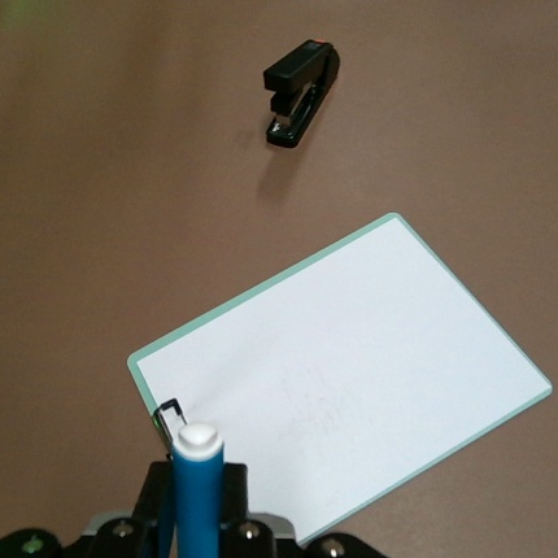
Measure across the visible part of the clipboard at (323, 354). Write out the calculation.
Actual span ≈ 21.9 cm
Edges: (276, 275), (400, 482)
Span in pixels = √((400 - 276)² + (482 - 275)²) = 241 px
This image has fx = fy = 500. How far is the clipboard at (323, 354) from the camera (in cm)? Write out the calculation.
Depth = focal length × actual span / span in pixels = 500 × 21.9 / 241 = 45.4 cm
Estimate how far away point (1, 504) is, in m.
0.442
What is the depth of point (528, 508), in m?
0.379
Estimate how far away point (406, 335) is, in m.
0.452
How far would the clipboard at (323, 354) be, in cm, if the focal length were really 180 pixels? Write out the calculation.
Depth = focal length × actual span / span in pixels = 180 × 21.9 / 241 = 16.4 cm
